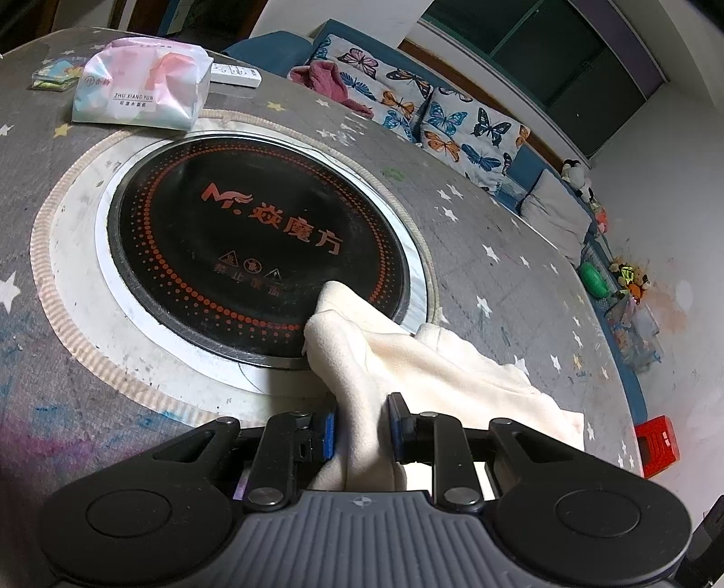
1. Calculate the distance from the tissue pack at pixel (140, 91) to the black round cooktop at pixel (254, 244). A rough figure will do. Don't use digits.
seventeen centimetres
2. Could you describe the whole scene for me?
A gripper is pinching a soft cream cloth on a table with a grey, star-patterned covering, next to a round black panel with reddish markings. A pastel tissue pack and a white object with buttons lie near the far left edge of the table. Behind it are a blue sofa with cushions, some toys, a pale wall and a dark window.
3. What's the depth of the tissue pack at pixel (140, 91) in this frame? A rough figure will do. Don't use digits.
eighteen centimetres
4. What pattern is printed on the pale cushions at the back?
Blue and orange butterflies
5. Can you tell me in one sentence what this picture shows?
A black two-fingered gripper holds a cream-coloured cloth on a grey table with a round black cooktop set into it, and a blue sofa sits behind.
